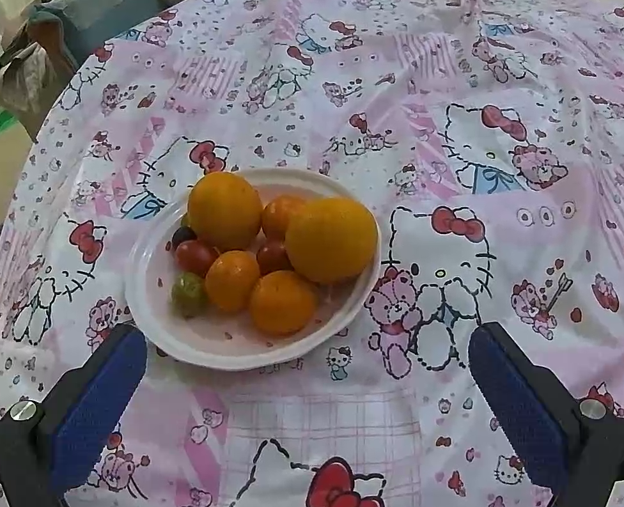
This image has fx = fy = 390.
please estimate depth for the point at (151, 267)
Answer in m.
Approximately 0.308m
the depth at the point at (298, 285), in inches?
Approximately 10.3in
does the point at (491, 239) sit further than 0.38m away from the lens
Nope
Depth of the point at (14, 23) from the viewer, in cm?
Approximately 73.8cm
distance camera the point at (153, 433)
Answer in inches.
Approximately 9.1in
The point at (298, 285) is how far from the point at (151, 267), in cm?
Approximately 13.3cm
